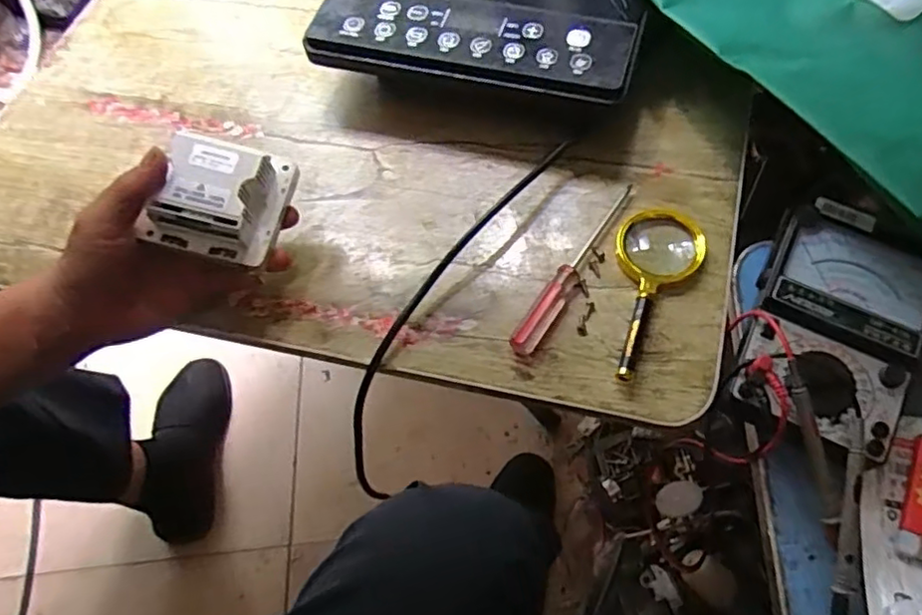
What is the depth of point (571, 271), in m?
0.478
